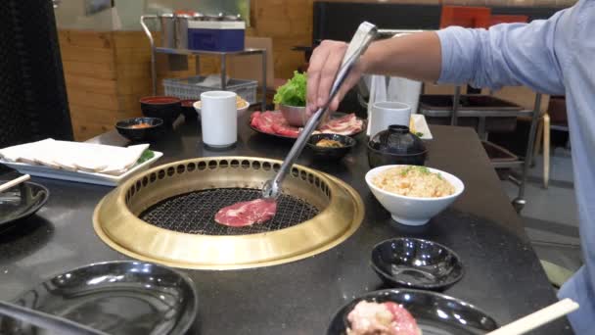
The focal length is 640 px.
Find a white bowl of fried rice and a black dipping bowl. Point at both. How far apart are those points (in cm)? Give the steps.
White bowl of fried rice: pixel (413, 191), depth: about 83.9 cm
Black dipping bowl: pixel (416, 263), depth: about 72.9 cm
Gap across the image: about 8.0 cm
Depth gap = 83.9 - 72.9 = 11.0 cm
Straight-line distance = sqrt(gap across the image^2 + depth gap^2) = sqrt(8.0^2 + 11.0^2) = 13.6 cm
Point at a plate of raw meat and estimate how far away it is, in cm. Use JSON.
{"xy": [293, 132], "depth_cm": 119.5}
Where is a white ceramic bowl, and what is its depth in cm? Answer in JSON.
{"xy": [413, 204], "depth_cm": 80.7}
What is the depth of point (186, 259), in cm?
73.5
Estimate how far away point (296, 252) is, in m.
0.758
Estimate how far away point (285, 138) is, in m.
1.196
